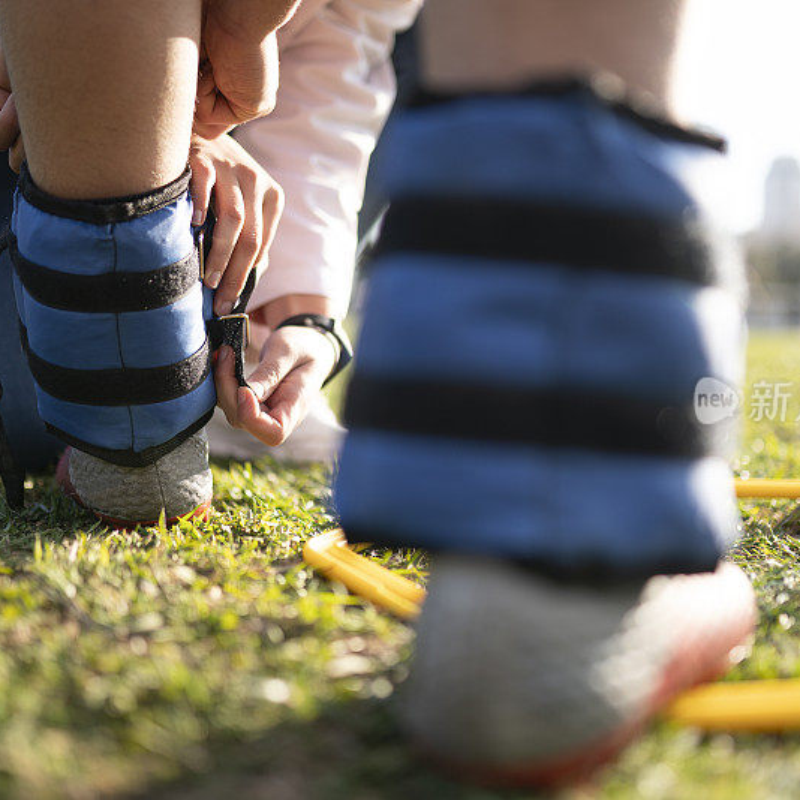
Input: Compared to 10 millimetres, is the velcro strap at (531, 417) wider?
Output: Yes.
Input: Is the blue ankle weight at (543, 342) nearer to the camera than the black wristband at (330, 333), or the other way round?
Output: The blue ankle weight.
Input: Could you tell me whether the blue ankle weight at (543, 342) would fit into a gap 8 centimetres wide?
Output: No.
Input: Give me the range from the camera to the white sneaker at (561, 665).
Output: 47.7 centimetres.
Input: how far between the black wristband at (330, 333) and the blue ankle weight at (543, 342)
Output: 44.6 centimetres.
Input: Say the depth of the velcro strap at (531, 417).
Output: 48.5 centimetres.
